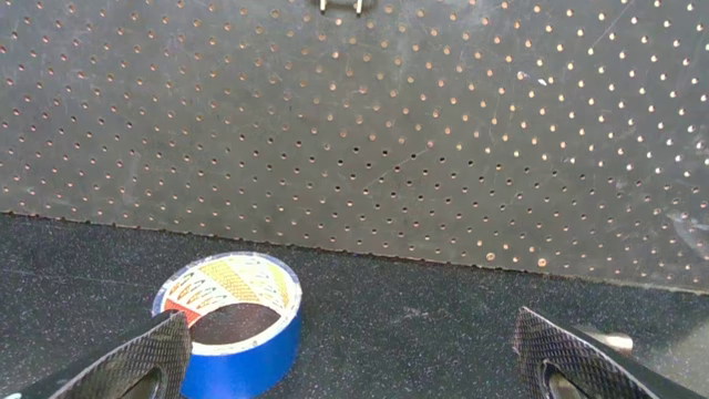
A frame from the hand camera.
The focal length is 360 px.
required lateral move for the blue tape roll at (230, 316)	left
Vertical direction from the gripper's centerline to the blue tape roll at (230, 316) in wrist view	down
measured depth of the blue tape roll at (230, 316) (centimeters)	28.2
